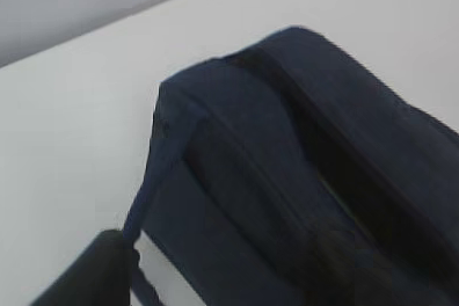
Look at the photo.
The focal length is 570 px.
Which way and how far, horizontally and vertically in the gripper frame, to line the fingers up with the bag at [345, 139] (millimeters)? 79 right; 60 down
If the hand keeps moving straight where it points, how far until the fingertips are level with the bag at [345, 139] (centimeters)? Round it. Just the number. 21
